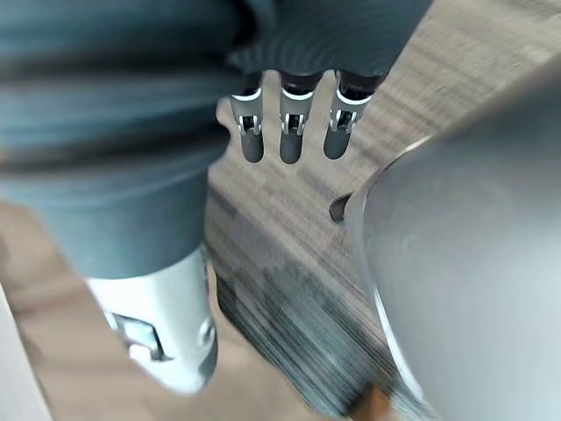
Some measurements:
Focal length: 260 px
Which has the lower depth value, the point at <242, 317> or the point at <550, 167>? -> The point at <550, 167>.
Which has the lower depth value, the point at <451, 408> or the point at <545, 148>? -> The point at <545, 148>.
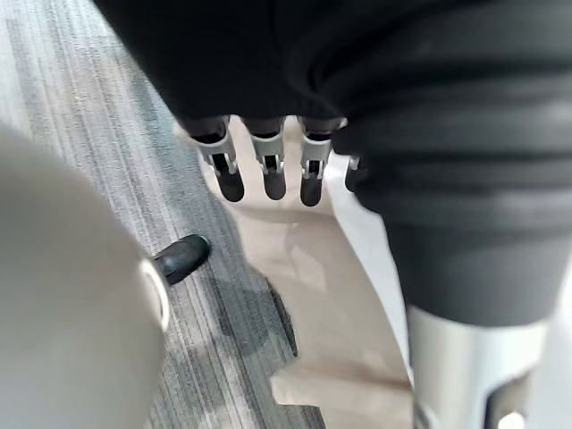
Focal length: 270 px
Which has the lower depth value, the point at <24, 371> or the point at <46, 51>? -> The point at <24, 371>.
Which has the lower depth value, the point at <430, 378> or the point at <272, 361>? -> The point at <430, 378>.
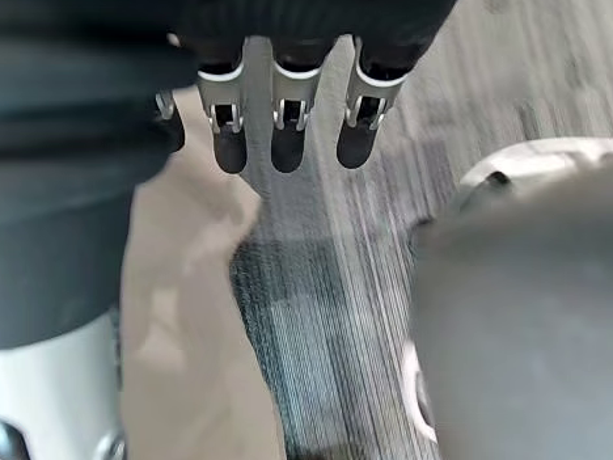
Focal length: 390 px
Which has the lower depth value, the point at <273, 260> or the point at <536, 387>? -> The point at <536, 387>.
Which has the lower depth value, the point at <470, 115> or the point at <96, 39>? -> The point at <96, 39>.
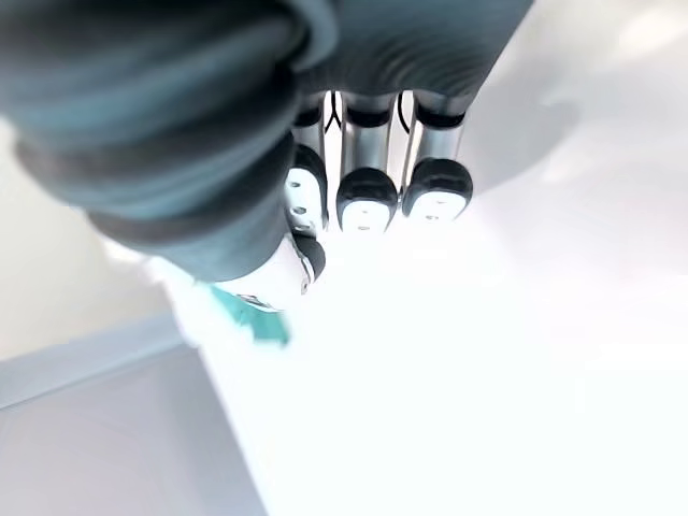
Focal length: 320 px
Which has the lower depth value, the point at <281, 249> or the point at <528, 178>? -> The point at <281, 249>.
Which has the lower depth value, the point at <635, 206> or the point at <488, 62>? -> The point at <488, 62>.
